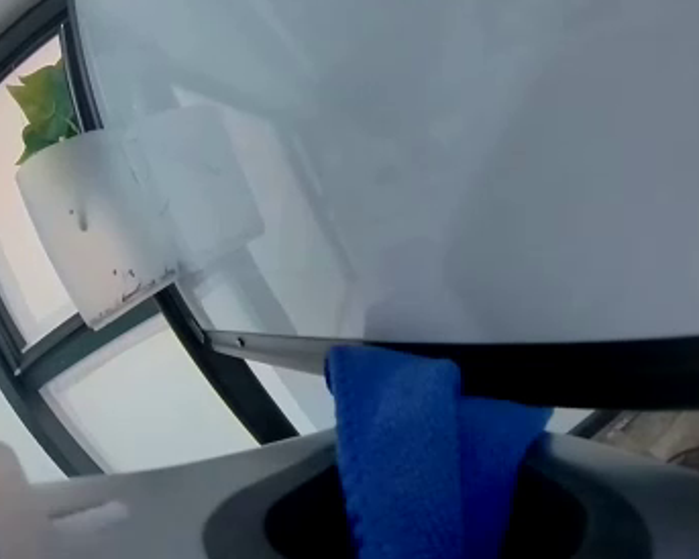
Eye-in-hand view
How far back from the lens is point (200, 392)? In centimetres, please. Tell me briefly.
It's about 83.8 cm away.
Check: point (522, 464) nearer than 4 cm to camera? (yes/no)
no
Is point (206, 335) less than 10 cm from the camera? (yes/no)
no
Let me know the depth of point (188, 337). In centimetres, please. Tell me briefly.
The camera is 26.7 cm from point (188, 337).
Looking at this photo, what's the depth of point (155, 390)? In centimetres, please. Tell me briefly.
Depth: 82.3 cm.
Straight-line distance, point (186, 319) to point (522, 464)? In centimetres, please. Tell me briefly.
Somewhere around 27.2 cm.
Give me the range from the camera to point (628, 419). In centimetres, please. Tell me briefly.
62.2 cm or so.
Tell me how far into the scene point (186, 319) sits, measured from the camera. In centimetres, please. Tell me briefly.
Close to 26.6 cm.
